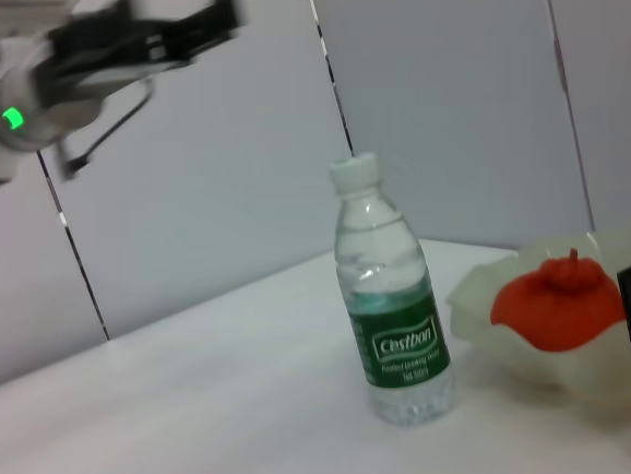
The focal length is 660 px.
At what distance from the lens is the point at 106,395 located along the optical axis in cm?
66.2

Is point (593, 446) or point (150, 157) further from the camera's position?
point (150, 157)

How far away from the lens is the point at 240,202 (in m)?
0.920

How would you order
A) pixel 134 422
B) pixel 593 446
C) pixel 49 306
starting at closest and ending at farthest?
1. pixel 593 446
2. pixel 134 422
3. pixel 49 306

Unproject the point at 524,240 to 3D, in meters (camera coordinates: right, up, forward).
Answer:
(0.232, -0.004, 0.731)

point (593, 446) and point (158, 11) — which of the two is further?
point (158, 11)

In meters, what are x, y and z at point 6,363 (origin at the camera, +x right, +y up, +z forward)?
(-0.369, -0.151, 0.810)

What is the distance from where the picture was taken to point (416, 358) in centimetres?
42.9

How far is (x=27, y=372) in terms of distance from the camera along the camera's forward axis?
2.694 feet

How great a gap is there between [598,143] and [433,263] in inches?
9.78

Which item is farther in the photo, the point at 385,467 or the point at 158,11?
the point at 158,11

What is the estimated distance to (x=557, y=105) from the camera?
625 mm

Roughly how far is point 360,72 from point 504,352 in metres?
0.567

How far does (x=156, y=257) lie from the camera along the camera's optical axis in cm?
88.1

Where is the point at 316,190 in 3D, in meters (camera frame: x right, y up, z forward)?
(0.001, 0.068, 0.965)

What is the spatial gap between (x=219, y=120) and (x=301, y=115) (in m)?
0.121

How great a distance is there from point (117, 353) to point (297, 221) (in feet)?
1.023

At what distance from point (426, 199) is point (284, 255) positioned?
224 millimetres

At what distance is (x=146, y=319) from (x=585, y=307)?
23.94 inches

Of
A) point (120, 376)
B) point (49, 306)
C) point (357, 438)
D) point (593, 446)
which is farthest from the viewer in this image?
point (49, 306)

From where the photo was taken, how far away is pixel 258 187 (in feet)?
3.046

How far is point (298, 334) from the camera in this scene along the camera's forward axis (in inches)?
26.62

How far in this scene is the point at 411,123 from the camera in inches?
32.90
